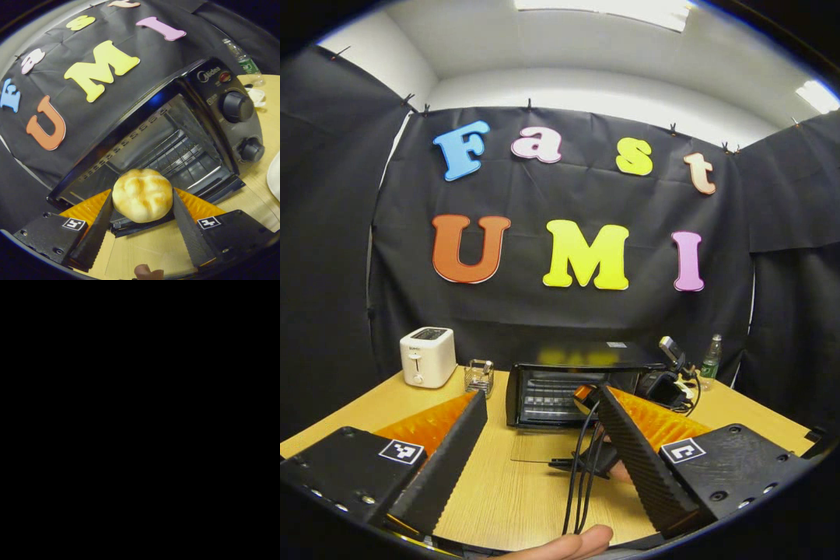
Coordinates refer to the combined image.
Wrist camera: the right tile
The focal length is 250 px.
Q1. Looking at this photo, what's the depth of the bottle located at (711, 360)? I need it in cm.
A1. 60.8 cm

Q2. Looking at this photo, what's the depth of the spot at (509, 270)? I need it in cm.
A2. 85.5 cm

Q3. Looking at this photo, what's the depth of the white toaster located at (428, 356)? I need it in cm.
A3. 53.3 cm

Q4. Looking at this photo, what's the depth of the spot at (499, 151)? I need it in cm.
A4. 88.1 cm

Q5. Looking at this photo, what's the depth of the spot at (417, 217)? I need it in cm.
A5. 81.2 cm

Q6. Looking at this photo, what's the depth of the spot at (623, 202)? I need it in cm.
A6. 94.9 cm

